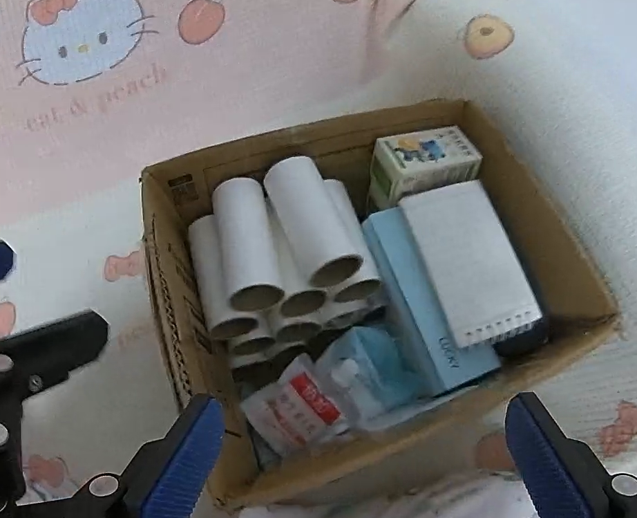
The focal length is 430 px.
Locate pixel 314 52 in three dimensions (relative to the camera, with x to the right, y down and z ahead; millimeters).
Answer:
(-14, -325, 615)

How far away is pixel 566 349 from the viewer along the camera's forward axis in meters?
0.266

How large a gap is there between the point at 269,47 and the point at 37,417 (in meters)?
0.599

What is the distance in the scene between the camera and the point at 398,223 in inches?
13.70

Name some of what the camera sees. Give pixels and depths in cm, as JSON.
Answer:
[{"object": "white notepad", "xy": [464, 258], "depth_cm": 32.4}, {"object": "blue notebook", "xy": [416, 299], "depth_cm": 32.5}, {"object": "cardboard box", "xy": [561, 230], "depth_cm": 29.4}, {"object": "red label", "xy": [309, 400], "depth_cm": 35.8}, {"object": "small carton", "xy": [426, 161], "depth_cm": 34.7}]

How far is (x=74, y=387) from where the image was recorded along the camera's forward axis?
43.5 cm

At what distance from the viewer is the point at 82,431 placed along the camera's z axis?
412 millimetres

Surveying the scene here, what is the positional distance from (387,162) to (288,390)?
0.713ft

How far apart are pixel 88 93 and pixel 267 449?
50.8cm

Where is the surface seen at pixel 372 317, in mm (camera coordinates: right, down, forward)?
(49, 53, 381)

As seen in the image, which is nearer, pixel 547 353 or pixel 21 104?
pixel 547 353

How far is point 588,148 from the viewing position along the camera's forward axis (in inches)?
11.19

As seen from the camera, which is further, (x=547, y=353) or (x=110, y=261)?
(x=110, y=261)

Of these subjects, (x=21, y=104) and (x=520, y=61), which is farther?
(x=21, y=104)

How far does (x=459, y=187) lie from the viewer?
348mm

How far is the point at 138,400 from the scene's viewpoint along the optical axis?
0.439 m

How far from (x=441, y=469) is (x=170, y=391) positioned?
30.4cm

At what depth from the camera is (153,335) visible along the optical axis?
0.478 metres
